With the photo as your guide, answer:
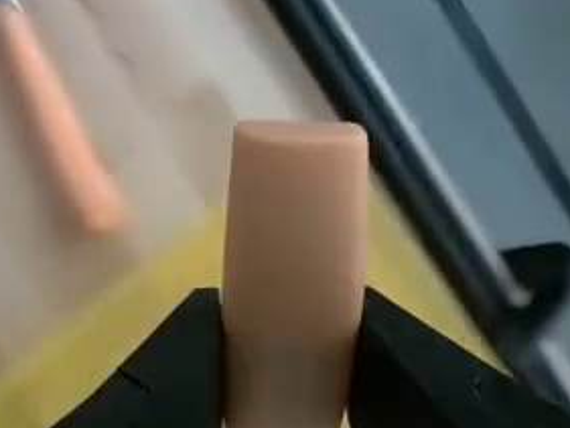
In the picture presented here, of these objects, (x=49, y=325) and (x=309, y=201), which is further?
(x=49, y=325)

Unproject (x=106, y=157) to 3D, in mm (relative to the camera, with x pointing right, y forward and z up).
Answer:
(-84, 304, 27)

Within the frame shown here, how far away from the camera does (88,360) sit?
28.2 cm

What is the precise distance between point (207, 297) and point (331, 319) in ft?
0.066

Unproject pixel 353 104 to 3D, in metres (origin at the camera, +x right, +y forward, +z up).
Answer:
(0.037, 0.362, 0.059)

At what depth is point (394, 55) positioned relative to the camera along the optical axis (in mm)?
1592

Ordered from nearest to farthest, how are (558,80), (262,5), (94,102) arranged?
(94,102) < (262,5) < (558,80)

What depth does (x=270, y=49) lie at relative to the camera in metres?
0.357

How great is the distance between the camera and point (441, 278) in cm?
37.6

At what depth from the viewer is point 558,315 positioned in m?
0.365

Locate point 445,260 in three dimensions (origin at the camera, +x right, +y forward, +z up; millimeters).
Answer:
(87, 372, -26)

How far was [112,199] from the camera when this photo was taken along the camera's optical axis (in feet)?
0.987

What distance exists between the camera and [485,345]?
14.43 inches

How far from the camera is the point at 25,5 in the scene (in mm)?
300

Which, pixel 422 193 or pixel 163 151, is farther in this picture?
pixel 422 193

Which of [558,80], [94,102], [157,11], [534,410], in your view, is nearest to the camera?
[534,410]

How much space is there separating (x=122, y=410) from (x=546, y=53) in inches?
76.67

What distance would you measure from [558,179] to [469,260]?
1.503 m

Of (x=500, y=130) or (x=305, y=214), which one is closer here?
(x=305, y=214)

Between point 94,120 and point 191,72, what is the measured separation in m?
0.058

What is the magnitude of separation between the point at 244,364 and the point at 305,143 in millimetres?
33

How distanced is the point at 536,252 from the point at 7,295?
29.4cm

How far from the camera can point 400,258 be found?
0.362 m
